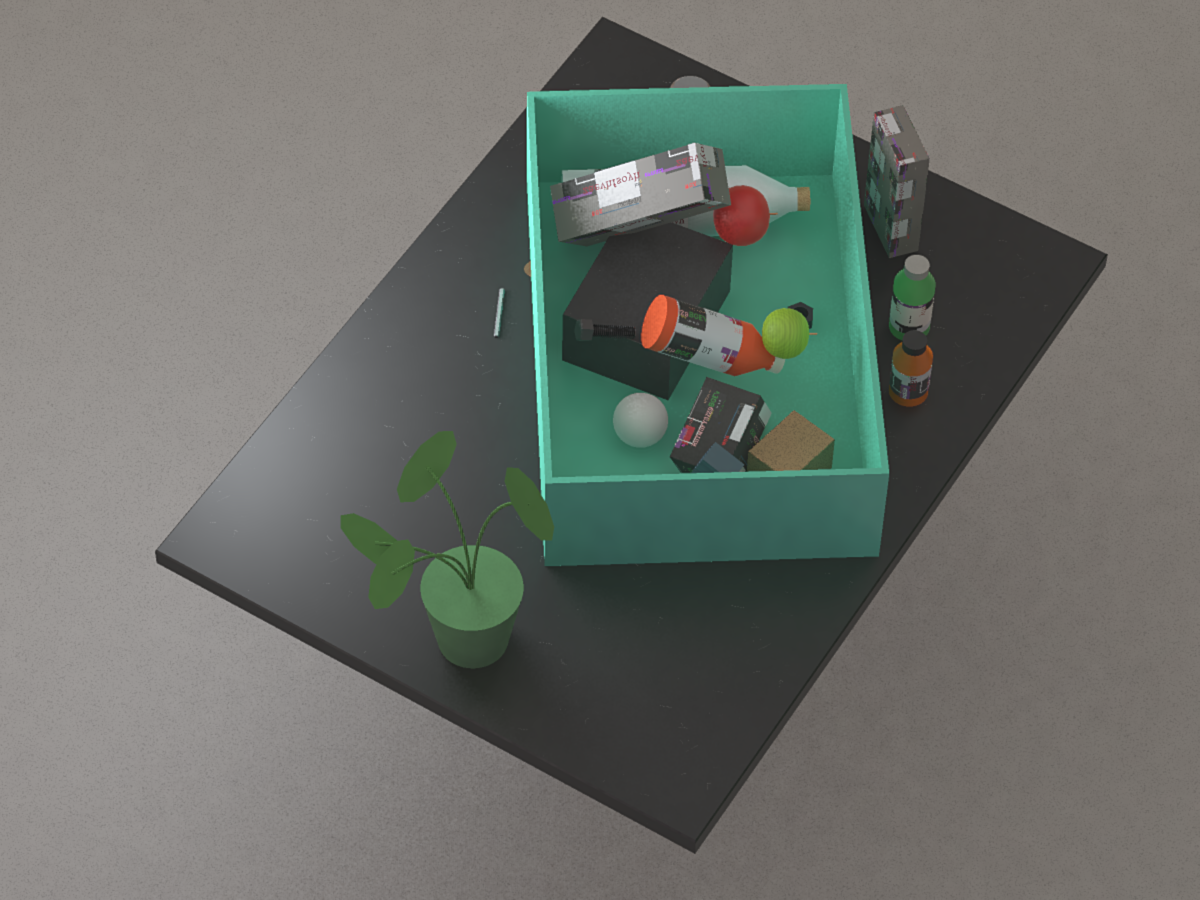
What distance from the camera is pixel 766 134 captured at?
5014 mm

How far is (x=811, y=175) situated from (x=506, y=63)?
1.09 metres

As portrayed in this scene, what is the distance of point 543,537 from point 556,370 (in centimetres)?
51.3

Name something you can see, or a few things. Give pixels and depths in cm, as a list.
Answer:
- box [896, 181]: 489.3 cm

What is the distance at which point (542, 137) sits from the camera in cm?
499.9

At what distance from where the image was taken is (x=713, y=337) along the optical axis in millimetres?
4760

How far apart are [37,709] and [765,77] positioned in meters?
1.53

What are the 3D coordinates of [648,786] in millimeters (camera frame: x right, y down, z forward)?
(56, 386, 4547)

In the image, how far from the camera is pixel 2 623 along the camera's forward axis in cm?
545.2

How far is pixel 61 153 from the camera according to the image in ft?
19.52

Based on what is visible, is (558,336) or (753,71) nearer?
(558,336)

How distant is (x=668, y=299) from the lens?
15.597ft

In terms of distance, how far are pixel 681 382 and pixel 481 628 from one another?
19.91 inches

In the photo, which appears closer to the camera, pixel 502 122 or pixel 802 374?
pixel 802 374

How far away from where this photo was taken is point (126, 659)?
213.39 inches

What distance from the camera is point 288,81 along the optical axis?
19.812ft

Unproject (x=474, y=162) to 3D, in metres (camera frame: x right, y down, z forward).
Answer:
(-0.188, -0.432, 5.950)
